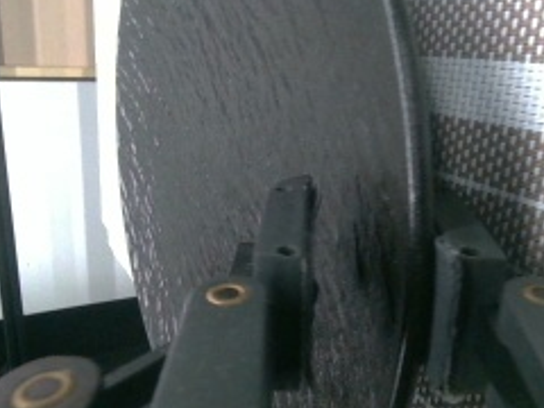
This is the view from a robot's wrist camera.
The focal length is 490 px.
### Is point x=397, y=343 less than 10 centimetres from the camera?
yes

### Is the plate at x=259, y=89 less than 7 centimetres from the camera?
no

### Is point x=513, y=282 less than 12 centimetres from the camera?
yes

### Is point x=363, y=143 less than 12 centimetres from the camera?
yes

